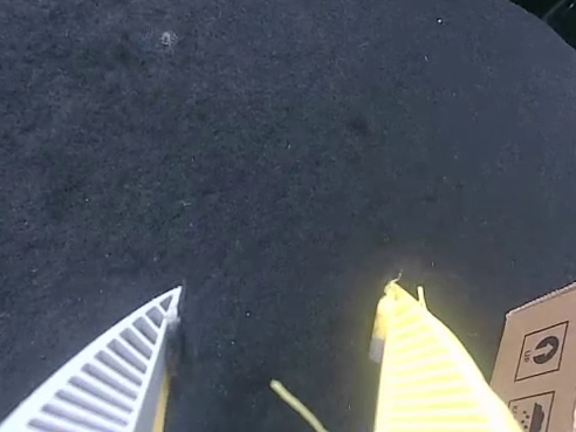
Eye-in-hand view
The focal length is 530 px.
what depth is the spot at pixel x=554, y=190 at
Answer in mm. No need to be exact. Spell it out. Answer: three hundred thirteen millimetres
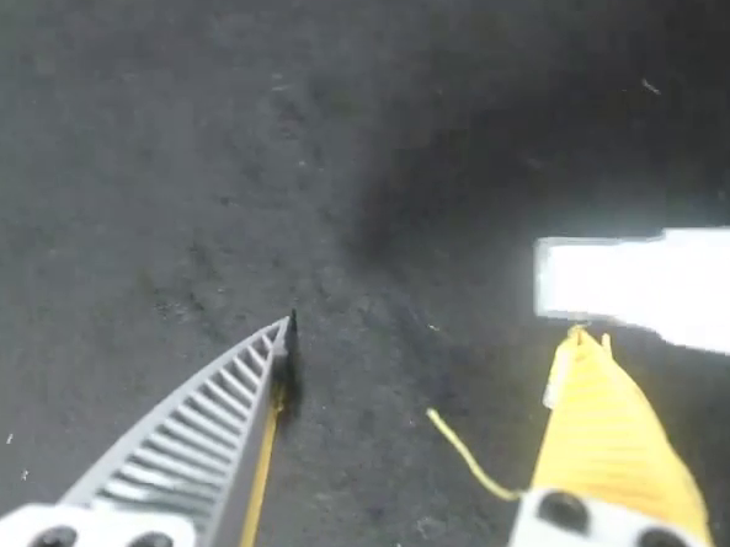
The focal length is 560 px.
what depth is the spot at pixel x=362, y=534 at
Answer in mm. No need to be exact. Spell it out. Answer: one hundred eighty millimetres
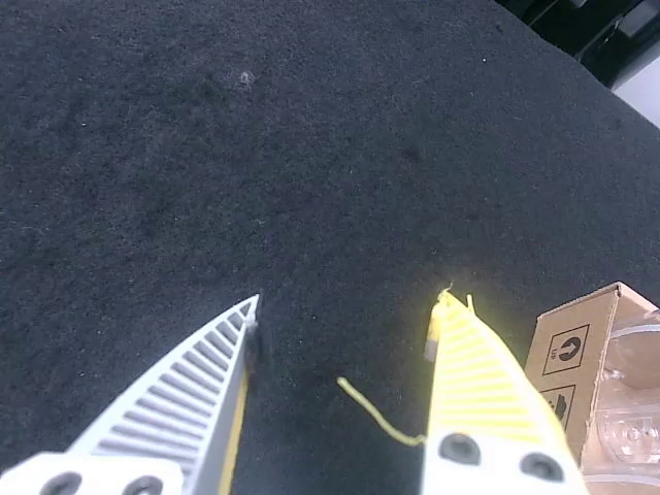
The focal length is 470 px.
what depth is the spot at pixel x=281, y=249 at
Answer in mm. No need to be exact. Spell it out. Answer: two hundred twenty-seven millimetres
